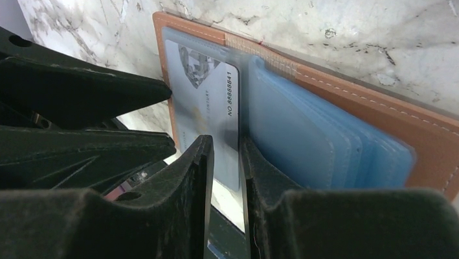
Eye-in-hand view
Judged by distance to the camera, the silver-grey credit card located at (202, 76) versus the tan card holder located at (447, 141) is farther.
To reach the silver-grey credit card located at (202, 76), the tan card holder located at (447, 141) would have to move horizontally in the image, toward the left.
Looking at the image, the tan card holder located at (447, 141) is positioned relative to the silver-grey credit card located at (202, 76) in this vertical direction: down.
